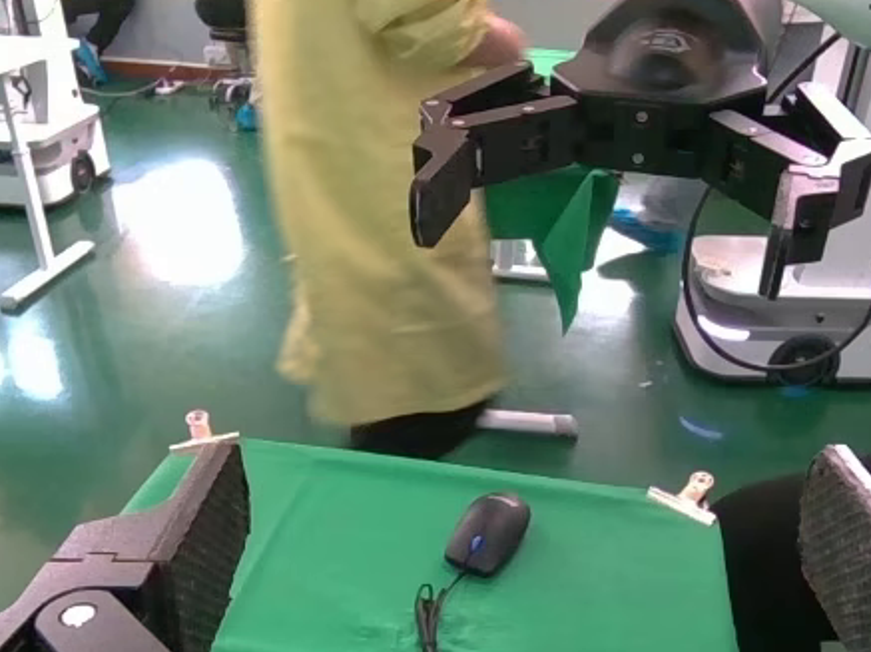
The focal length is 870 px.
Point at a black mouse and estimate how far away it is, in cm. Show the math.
Pixel: (487, 531)
Opposite edges: (468, 575), (509, 493)
Size in pixels = sqrt((509 - 468)^2 + (575 - 493)^2) = 92 px
True size: about 8.8 cm
Depth = focal length * true size / size in pixels = 870 * 8.8 / 92 = 83.2 cm
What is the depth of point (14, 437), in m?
2.038
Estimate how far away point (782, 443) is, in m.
2.142
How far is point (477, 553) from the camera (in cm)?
78.1
